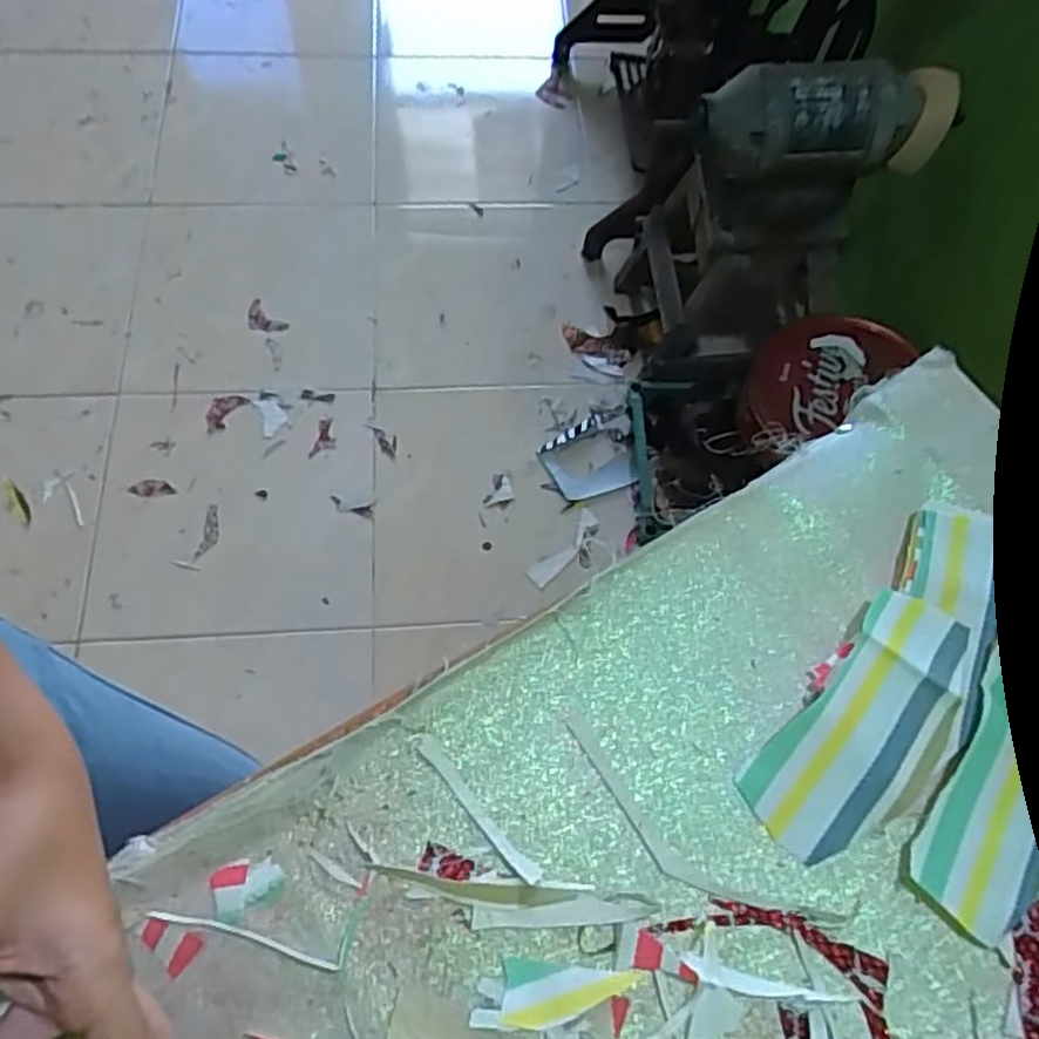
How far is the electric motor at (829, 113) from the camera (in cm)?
92.8
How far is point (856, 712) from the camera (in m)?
0.35
